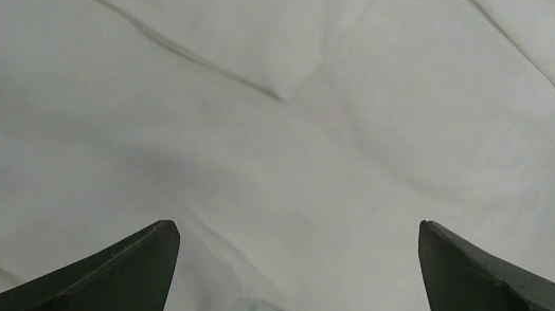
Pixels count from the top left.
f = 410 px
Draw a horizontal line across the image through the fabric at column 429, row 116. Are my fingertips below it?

yes

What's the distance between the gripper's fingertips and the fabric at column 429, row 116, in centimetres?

18

